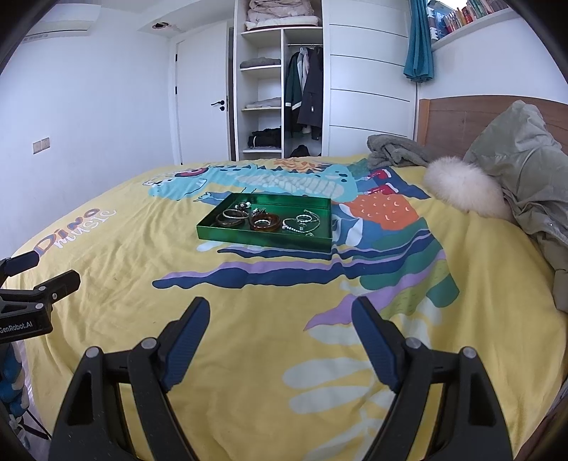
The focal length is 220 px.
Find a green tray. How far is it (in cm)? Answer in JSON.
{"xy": [263, 241], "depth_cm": 45.6}
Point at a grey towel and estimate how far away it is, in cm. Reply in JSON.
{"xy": [396, 151], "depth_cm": 75.8}
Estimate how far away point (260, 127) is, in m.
2.023
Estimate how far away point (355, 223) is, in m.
0.488
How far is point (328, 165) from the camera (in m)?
1.096
